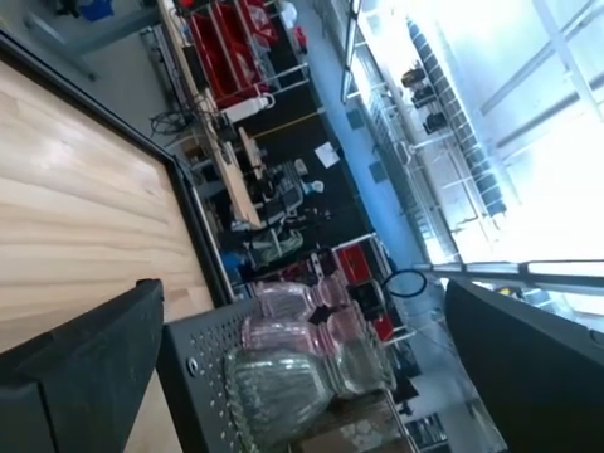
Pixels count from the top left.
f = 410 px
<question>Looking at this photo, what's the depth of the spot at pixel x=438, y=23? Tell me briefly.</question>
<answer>Close to 4.4 meters.</answer>
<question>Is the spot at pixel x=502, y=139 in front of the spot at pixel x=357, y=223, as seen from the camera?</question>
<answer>Yes</answer>
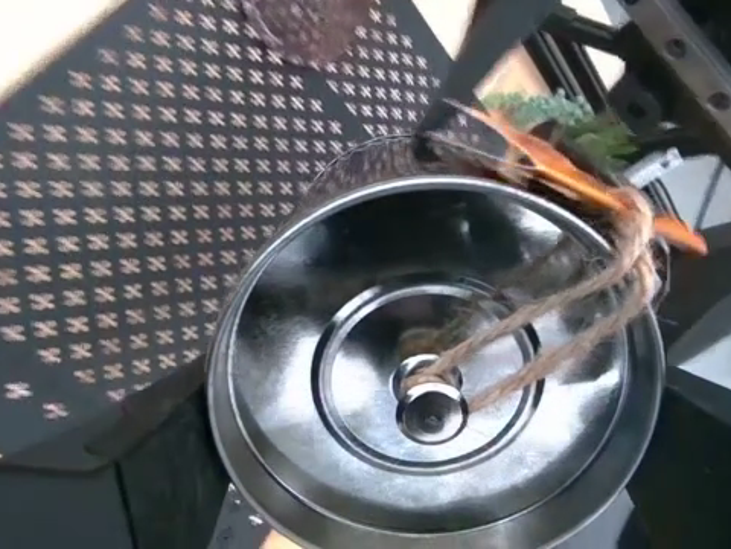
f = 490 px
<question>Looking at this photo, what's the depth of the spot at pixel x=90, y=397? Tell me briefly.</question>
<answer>Close to 0.2 meters.</answer>
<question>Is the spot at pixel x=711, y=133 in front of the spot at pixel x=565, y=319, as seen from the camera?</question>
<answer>No</answer>
